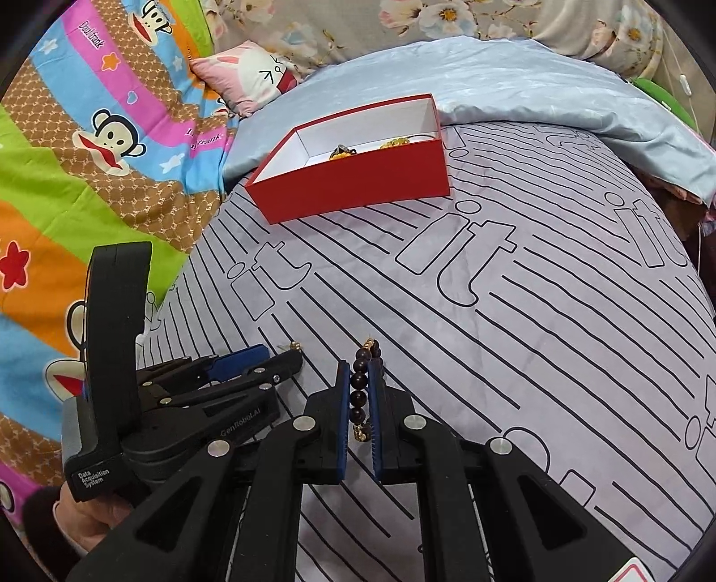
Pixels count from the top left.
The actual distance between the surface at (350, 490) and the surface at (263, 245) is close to 28.0 cm.
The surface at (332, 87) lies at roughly 61.3 cm from the camera.
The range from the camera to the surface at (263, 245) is 32.0 cm.
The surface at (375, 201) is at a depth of 28.7 cm.
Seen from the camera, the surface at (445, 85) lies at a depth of 39.7 cm.
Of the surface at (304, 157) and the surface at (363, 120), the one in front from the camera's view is the surface at (363, 120).
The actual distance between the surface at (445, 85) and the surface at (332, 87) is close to 37.6 cm.
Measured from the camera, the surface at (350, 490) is 14.6 cm away.
